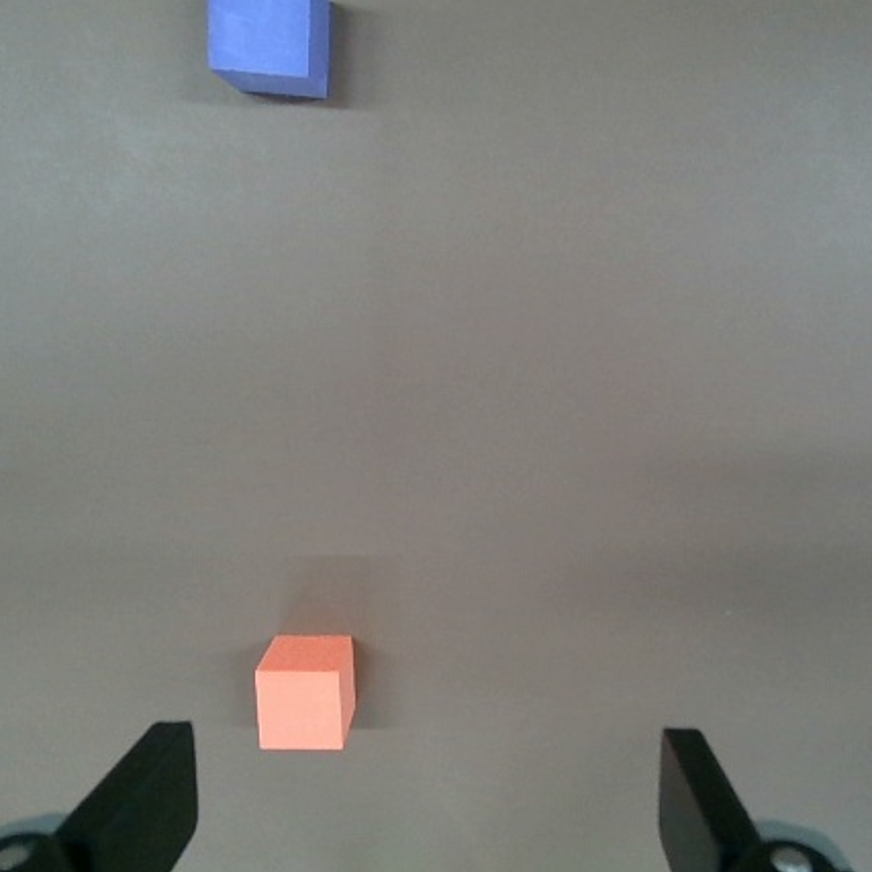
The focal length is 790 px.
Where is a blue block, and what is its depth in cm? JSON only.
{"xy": [270, 13], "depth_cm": 46.1}
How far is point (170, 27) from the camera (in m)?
0.514
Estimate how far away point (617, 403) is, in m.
0.575
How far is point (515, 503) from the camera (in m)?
0.591
